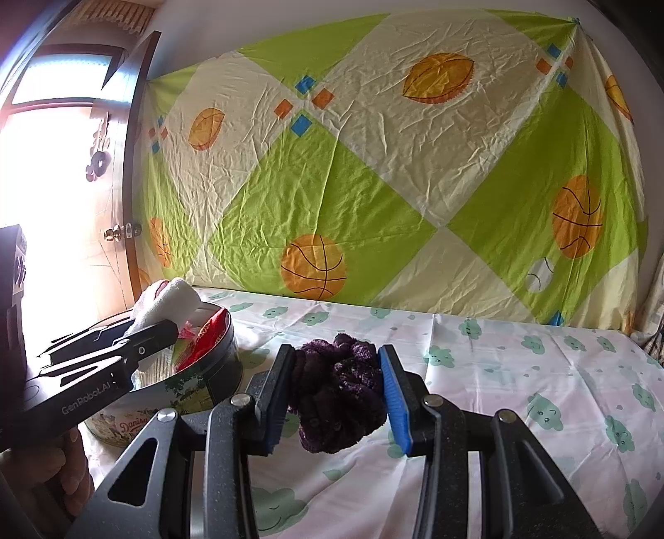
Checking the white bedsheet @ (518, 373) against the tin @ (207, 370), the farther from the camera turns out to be the white bedsheet.
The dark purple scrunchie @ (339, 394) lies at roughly 10.1 cm from the camera.
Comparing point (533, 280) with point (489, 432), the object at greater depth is point (533, 280).
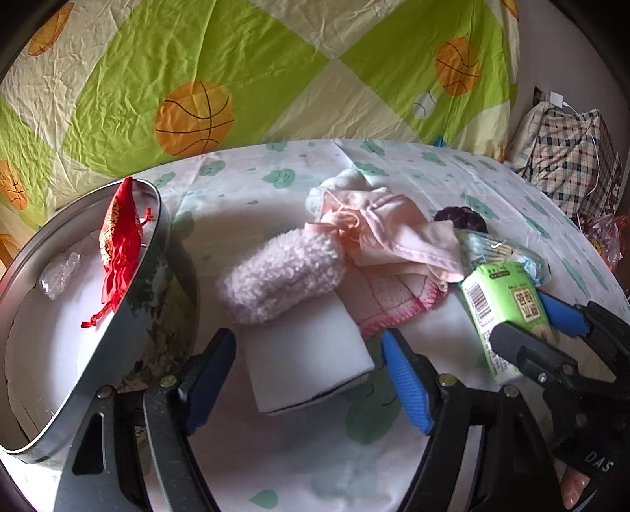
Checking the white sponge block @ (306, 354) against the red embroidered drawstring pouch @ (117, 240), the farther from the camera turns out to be the red embroidered drawstring pouch.
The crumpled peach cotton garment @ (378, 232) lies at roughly 12.7 cm from the camera.
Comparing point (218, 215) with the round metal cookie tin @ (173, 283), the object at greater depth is point (218, 215).
